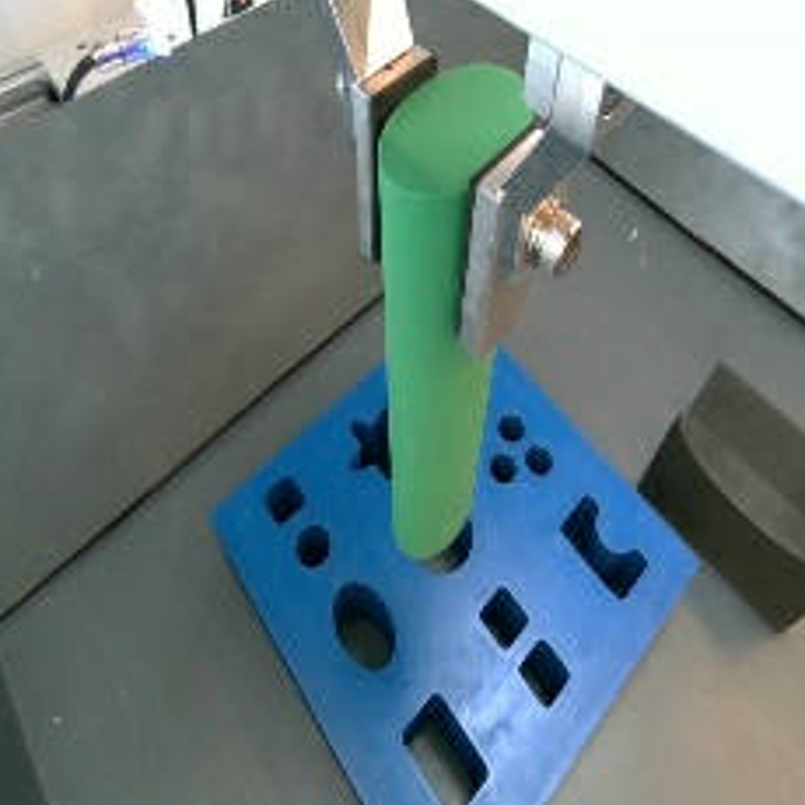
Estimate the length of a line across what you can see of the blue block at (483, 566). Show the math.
Real size ≈ 22.8 cm
Opposite edges: (317, 718), (602, 459)
Apparent size = √((602 − 317)² + (718 − 459)²) = 385 px
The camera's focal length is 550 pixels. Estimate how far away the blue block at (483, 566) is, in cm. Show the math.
Depth = focal length × real size ÷ apparent size = 550 × 22.8 ÷ 385 = 32.6 cm
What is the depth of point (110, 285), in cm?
39.1
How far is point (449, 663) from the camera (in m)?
0.323
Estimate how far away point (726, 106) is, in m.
0.069
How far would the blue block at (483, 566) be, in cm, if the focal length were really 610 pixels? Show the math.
Depth = focal length × real size ÷ apparent size = 610 × 22.8 ÷ 385 = 36.1 cm
